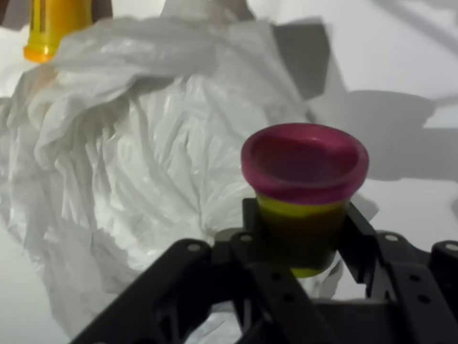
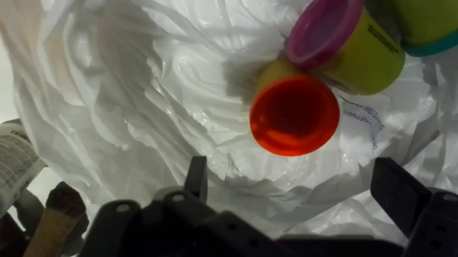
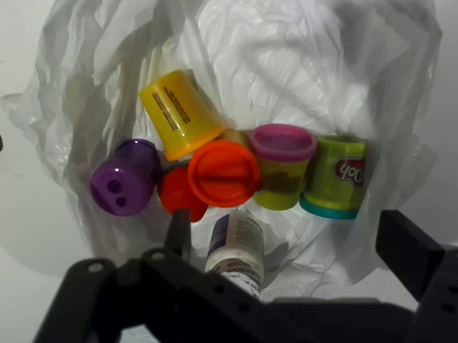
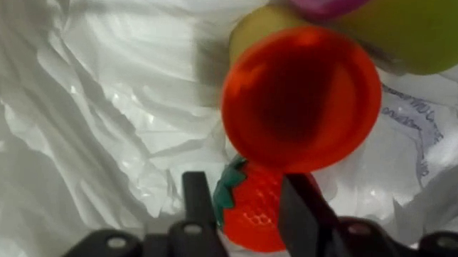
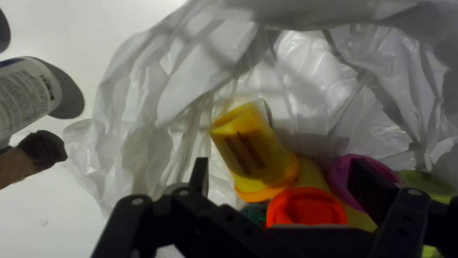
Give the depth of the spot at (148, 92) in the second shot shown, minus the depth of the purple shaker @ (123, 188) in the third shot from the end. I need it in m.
-0.045

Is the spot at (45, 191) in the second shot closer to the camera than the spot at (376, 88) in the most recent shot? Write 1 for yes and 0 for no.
0

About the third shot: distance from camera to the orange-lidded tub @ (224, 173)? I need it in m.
0.250

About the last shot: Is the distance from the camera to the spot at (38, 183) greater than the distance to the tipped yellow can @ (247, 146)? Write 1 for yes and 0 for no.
1

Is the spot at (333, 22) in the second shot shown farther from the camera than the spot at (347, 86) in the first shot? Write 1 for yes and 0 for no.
0

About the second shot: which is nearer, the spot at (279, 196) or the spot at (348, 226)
spot at (348, 226)

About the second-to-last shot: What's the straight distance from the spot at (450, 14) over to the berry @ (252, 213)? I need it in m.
0.097

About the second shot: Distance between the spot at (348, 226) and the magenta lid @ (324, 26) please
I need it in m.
0.133

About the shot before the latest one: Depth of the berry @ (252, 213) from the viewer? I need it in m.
0.206

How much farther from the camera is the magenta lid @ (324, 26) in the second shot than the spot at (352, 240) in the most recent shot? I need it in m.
0.083

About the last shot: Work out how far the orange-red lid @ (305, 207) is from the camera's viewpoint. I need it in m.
0.170

